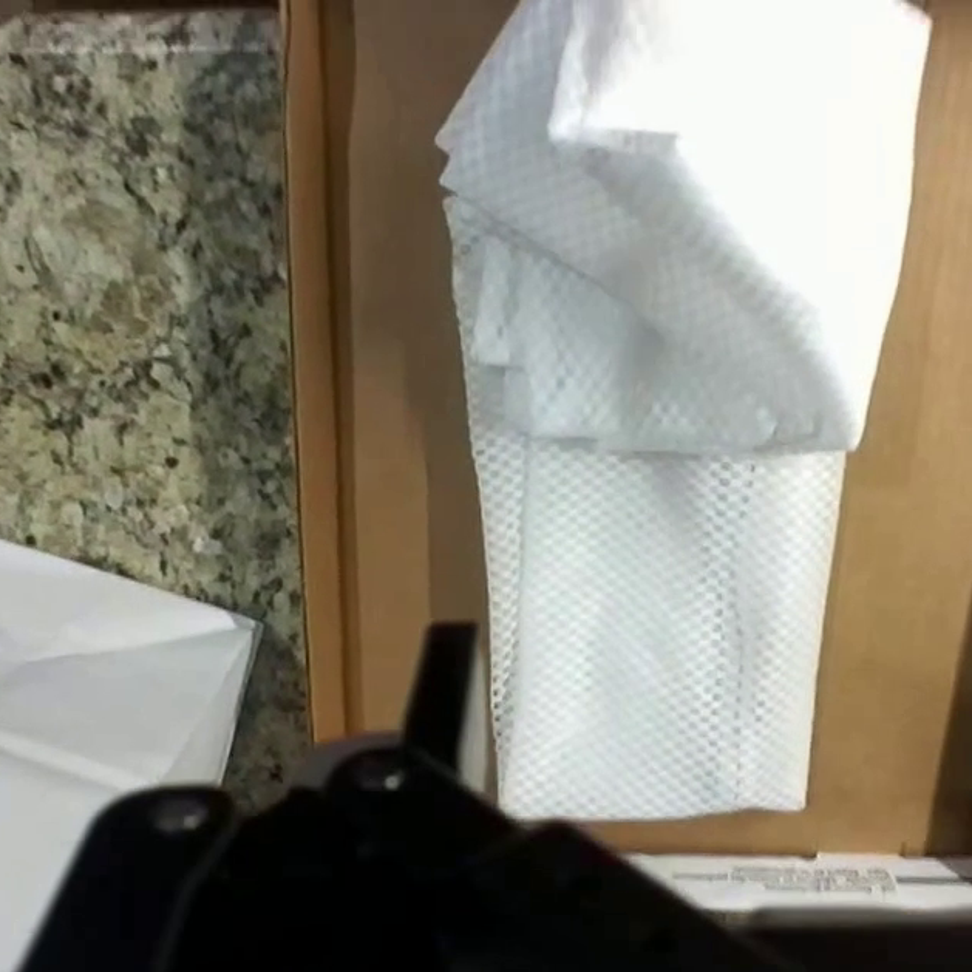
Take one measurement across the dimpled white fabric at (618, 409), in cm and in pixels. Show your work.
Physical size ~ 15.9 cm
Edges: (469, 409), (866, 409)
Apparent size = 866 - 469 = 397 px
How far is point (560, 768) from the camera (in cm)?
49.5
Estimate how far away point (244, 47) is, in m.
0.44
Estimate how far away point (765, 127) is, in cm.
37.8
